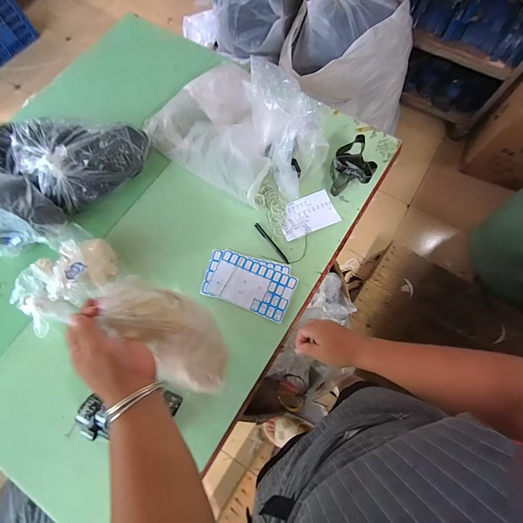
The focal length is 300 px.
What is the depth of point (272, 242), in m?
0.764
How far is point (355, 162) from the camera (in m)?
0.776
